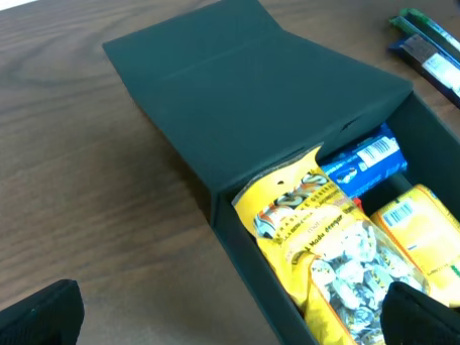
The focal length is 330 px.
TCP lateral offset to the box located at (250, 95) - 2cm to the right
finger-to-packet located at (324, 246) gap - 15cm
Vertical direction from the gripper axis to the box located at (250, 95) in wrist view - up
